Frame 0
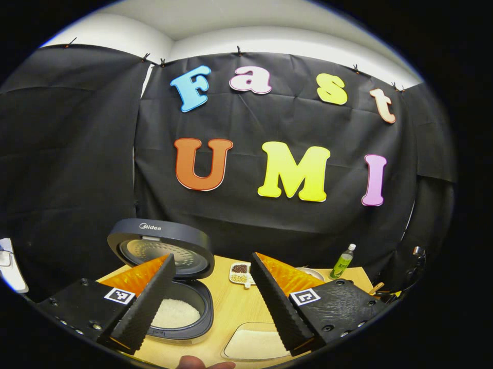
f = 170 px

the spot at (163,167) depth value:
780 mm.
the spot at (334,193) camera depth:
712 mm.
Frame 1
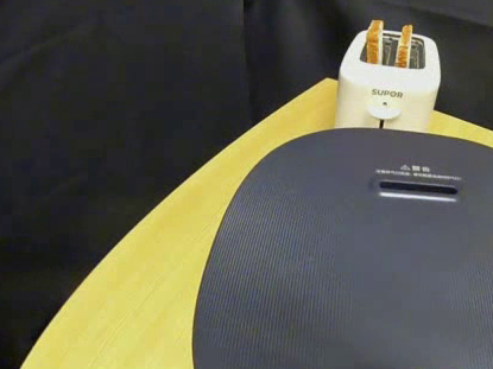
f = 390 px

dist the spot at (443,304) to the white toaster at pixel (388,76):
316 mm.
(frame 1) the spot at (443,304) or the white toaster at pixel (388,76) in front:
The spot at (443,304).
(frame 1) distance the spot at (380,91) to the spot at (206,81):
525 mm.
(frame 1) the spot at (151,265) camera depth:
400 mm.
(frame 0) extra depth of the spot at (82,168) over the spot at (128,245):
263 mm.
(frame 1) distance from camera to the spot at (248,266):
169 mm.
